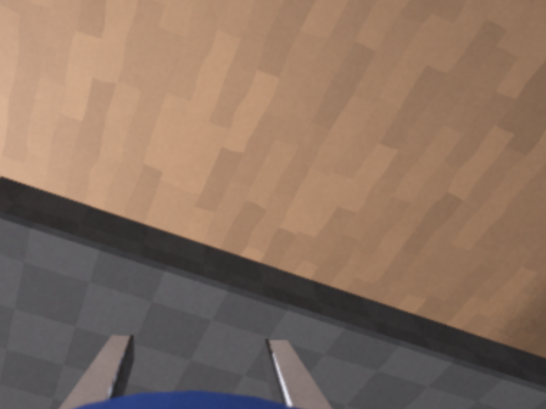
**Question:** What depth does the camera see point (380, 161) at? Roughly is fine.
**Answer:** 0.95 m.

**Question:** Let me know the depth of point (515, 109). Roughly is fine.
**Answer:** 0.94 m.

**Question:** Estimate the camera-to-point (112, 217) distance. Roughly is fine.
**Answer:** 0.18 m.

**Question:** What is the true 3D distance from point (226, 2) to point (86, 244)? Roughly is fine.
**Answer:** 0.71 m.

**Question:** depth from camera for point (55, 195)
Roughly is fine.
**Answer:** 0.17 m.

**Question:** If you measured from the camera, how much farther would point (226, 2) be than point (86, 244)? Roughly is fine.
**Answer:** 0.59 m.

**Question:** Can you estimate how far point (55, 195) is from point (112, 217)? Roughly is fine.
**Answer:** 0.03 m.

